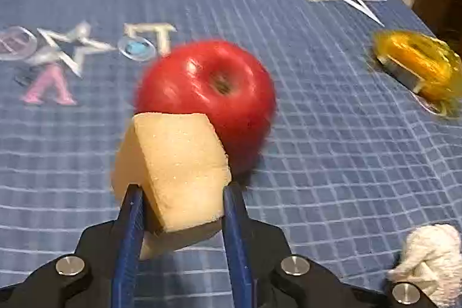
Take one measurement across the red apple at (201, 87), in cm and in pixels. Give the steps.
Real size ≈ 7.0 cm
Opposite edges: (157, 60), (269, 130)
Apparent size = sqrt((269 - 157)^2 + (130 - 60)^2) = 132 px
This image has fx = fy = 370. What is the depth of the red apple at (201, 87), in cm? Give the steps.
Depth = focal length * real size / apparent size = 370 * 7.0 / 132 = 19.6 cm
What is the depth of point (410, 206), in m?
0.210
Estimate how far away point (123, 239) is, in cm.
8.8
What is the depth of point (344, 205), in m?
0.208
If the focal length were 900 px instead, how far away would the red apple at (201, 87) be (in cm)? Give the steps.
Depth = focal length * real size / apparent size = 900 * 7.0 / 132 = 47.7 cm
